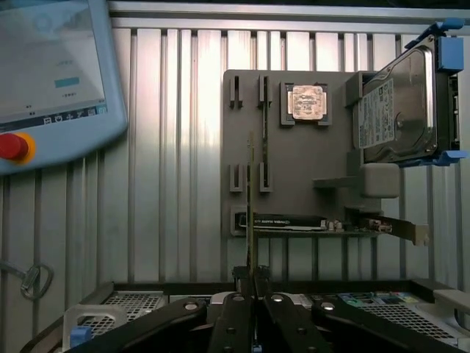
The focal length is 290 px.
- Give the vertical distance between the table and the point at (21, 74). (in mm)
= 29
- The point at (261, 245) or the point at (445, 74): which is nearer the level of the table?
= point at (261, 245)
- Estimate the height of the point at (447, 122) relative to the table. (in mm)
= 155
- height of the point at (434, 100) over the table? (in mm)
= 153
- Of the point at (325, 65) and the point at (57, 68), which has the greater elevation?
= point at (57, 68)
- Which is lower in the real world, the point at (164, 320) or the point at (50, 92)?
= point at (50, 92)
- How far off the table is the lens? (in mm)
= 376
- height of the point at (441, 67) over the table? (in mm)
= 160
